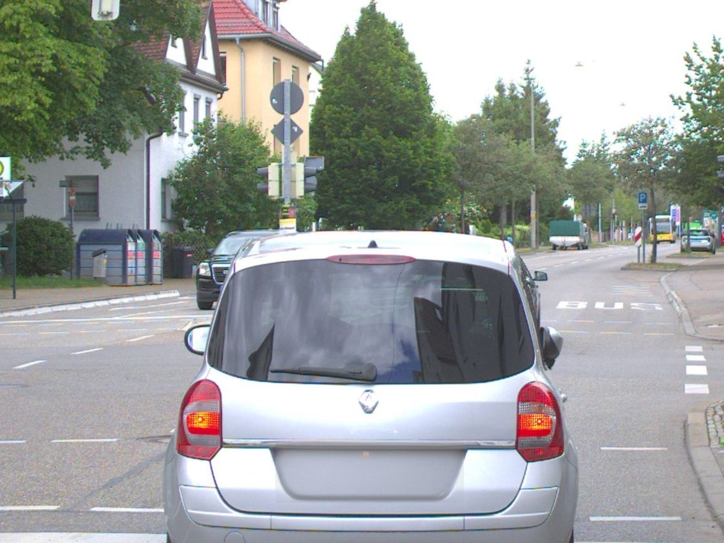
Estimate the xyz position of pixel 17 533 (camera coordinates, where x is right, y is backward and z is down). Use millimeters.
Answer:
(-1803, -11610, 1362)

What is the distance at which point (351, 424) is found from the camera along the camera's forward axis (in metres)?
8.19

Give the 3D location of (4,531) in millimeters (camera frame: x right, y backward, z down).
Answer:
(-1899, -11764, 1368)

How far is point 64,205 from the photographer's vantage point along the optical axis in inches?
2889

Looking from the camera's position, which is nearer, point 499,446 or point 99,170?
point 499,446

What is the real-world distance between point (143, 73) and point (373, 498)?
56011 mm

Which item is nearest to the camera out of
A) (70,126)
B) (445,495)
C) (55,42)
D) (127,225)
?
(445,495)

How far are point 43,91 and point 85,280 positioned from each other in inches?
251

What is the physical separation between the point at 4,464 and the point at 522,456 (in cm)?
767

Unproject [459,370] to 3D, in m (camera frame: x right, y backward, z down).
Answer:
(0.37, -8.39, 0.38)

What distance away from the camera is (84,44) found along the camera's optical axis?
192 feet

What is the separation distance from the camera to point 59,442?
16.7 m

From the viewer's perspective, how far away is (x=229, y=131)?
74.3 meters

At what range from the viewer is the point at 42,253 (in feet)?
217

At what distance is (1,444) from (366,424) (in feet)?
29.1

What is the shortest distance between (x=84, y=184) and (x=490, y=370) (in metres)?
60.0

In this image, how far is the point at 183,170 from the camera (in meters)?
74.7

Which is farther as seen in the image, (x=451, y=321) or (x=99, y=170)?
(x=99, y=170)

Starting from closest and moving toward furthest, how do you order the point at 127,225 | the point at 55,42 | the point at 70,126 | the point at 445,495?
the point at 445,495 < the point at 55,42 < the point at 70,126 < the point at 127,225

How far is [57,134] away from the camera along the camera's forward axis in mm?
59370

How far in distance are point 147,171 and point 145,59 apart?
962 cm

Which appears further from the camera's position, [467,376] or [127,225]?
[127,225]

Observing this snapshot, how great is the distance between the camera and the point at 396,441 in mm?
8319
